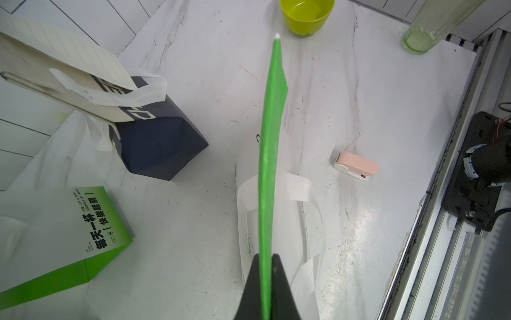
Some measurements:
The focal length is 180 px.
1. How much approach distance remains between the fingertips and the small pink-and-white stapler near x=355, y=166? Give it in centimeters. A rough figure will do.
That'd be 21 cm.
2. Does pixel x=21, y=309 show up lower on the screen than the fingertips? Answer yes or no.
Yes.
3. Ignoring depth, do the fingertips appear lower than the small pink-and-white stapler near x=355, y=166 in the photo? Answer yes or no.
Yes.
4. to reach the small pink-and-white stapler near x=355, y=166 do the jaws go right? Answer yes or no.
Yes.
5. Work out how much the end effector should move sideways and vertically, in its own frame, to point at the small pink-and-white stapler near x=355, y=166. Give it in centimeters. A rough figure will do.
Move 15 cm to the right and 6 cm down.
